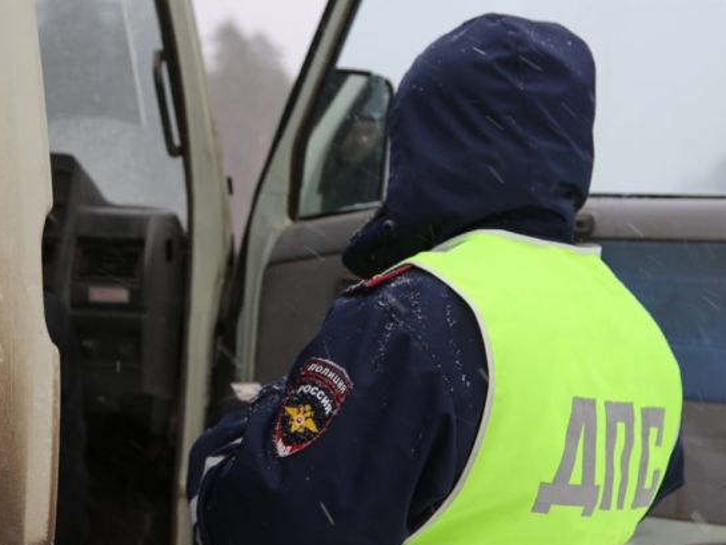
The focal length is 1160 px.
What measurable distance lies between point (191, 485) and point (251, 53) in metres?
6.27

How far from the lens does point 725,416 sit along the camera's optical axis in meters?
2.37

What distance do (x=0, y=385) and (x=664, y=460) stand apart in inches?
38.3

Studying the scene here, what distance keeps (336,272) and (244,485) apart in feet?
4.46

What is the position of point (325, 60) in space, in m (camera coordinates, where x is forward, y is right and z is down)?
(2.86, -0.09, -0.52)

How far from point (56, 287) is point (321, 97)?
3.16 feet

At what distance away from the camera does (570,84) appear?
1.62 m

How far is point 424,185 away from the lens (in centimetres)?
159

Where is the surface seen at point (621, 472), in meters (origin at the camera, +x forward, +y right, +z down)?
(1.61, 0.35, 0.27)

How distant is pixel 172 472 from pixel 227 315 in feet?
1.86

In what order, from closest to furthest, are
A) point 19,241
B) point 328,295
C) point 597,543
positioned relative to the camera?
point 19,241 < point 597,543 < point 328,295

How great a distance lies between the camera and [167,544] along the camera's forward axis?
3199mm

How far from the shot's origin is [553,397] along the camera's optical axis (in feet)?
4.80

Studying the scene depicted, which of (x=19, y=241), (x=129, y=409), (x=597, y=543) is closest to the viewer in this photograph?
(x=19, y=241)

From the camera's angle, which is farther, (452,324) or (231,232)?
(231,232)

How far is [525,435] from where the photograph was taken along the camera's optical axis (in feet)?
4.74

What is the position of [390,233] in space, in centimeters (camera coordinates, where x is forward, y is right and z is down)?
(167, 4, -6)

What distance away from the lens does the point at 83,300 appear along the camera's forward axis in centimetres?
324

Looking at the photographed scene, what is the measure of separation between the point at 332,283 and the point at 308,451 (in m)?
1.40

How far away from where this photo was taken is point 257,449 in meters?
1.47

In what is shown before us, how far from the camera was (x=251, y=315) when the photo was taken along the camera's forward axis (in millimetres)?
2970

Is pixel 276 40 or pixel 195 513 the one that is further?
pixel 276 40

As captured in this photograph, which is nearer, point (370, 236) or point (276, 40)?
point (370, 236)
